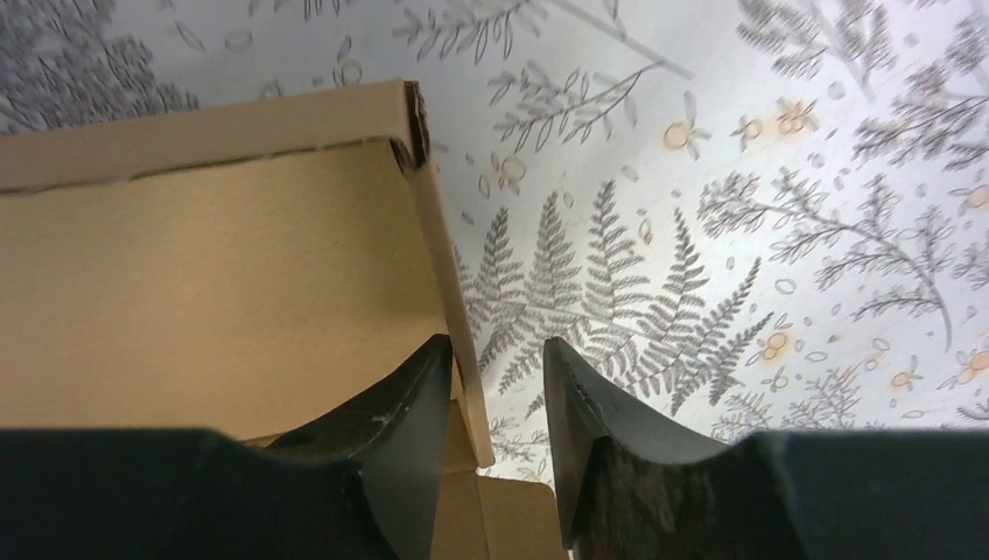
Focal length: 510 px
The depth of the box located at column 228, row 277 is fifteen centimetres.
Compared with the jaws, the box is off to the left.
